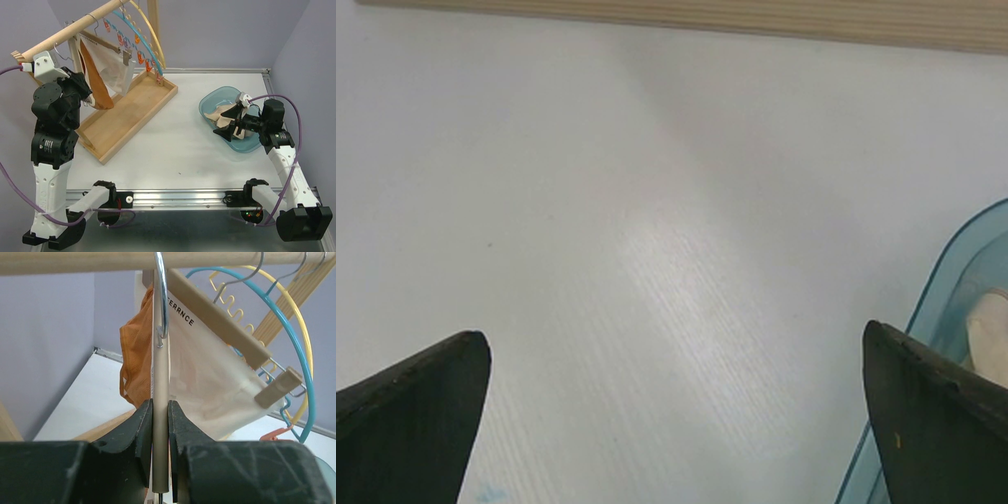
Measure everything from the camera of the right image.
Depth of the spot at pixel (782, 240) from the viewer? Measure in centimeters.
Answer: 41.8 cm.
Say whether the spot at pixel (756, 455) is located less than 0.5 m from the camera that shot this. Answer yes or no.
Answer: Yes.
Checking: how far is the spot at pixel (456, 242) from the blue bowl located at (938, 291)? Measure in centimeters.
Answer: 31.3 cm.
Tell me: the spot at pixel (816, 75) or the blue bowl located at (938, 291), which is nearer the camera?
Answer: The blue bowl located at (938, 291).
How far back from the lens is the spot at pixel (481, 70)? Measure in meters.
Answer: 0.521 m.
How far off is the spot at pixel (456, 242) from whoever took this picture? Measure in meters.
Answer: 0.452 m.
